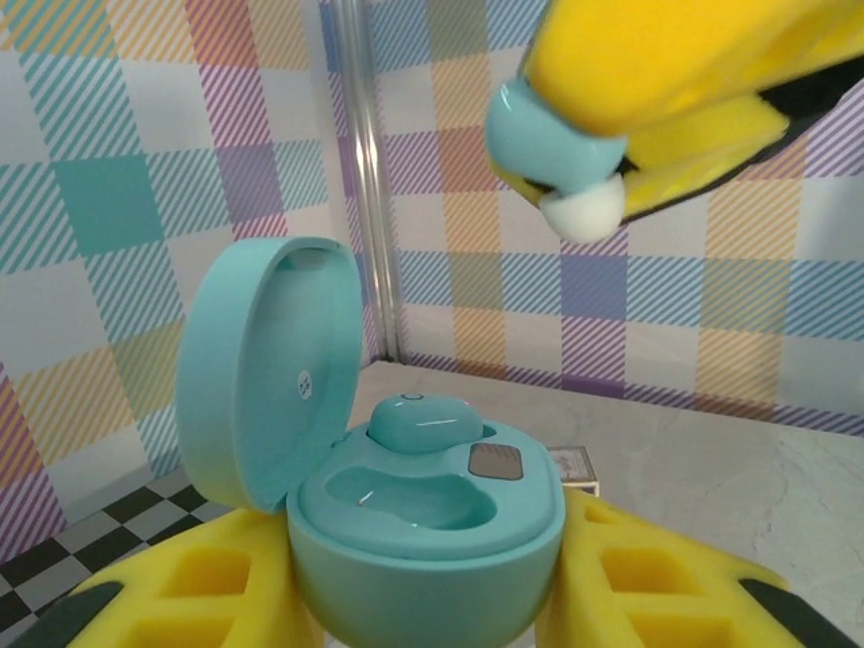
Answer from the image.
Compared to the seated light blue earbud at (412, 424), is the lid more to the left or to the right in this photo?
Answer:
left
How far should the light blue charging case at (427, 509) move left/right, up/down and forward/back, in the camera's frame, to reach where the lid at (267, 365) is? Give it in cm. Positive means right and up and forward.
Answer:
-2.3, 2.0, 0.4
